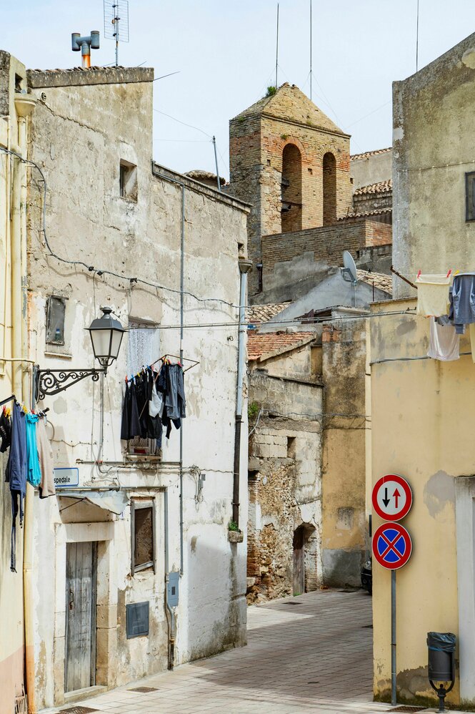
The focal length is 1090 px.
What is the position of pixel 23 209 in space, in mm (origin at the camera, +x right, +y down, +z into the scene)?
(-2639, -1817, 13414)

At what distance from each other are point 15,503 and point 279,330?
695 inches

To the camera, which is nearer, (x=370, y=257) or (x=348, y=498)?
(x=348, y=498)

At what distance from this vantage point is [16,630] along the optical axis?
12562mm

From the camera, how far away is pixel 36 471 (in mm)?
12391

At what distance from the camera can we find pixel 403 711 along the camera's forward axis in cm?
1249

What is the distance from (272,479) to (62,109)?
464 inches

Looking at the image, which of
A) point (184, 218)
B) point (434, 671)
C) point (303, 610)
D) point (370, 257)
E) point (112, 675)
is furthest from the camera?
point (370, 257)

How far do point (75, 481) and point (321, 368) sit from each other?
45.8 feet

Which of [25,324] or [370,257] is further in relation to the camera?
[370,257]

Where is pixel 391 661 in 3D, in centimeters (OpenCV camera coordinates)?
(185, 366, 1311)

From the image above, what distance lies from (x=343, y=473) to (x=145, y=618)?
11236 mm

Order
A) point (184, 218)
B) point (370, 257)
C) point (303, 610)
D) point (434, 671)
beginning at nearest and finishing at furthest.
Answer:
point (434, 671), point (184, 218), point (303, 610), point (370, 257)

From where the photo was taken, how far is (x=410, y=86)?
14016mm

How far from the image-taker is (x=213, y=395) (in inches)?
711

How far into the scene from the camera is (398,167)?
14.0 meters

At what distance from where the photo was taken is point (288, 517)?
80.7ft

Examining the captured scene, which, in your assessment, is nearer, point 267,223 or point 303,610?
point 303,610

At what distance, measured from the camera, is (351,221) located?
37.2 m

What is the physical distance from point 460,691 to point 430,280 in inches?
187

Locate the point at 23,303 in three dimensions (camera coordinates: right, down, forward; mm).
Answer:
(-2612, -649, 13273)

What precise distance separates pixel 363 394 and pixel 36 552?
14.1 metres

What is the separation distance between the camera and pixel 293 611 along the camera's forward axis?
22.5m
